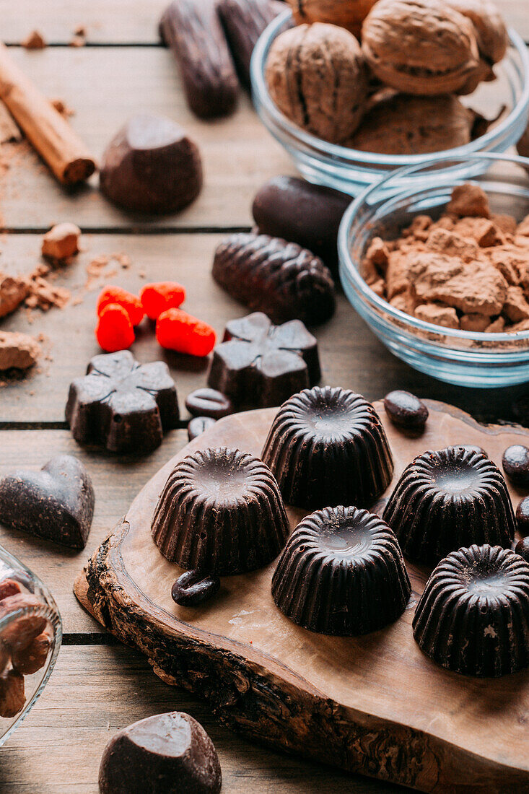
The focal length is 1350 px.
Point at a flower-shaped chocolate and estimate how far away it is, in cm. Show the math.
Position in the image: (123, 404)
Edge pixels: (66, 408), (177, 400)
Size in the image = sqrt((177 - 66)^2 + (408 - 400)^2) = 111 px
Real size ≈ 2.9 cm
Distance from the camera = focal length * real size / size in the image = 1350 * 2.9 / 111 = 35.3 cm
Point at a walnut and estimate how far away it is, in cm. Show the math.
Position in the image: (413, 125)
Edge pixels: (347, 141), (474, 118)
Size in the image = sqrt((474 - 347)^2 + (141 - 118)^2) = 129 px
Real size ≈ 3.8 cm
Distance from the camera = focal length * real size / size in the image = 1350 * 3.8 / 129 = 39.8 cm
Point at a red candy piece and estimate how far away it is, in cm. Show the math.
Position in the image: (184, 333)
Edge pixels: (156, 322), (213, 346)
Size in the image = sqrt((213 - 156)^2 + (346 - 322)^2) = 62 px
Real size ≈ 1.7 cm
Distance from the camera = focal length * real size / size in the image = 1350 * 1.7 / 62 = 37.0 cm
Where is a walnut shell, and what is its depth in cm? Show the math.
Position in the image: (319, 79)
Edge pixels: (295, 27), (345, 140)
Size in the image = sqrt((345 - 295)^2 + (140 - 27)^2) = 124 px
Real size ≈ 3.5 cm
Distance from the camera = focal length * real size / size in the image = 1350 * 3.5 / 124 = 38.1 cm
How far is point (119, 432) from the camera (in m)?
0.351
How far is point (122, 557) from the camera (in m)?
0.311
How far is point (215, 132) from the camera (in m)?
0.453
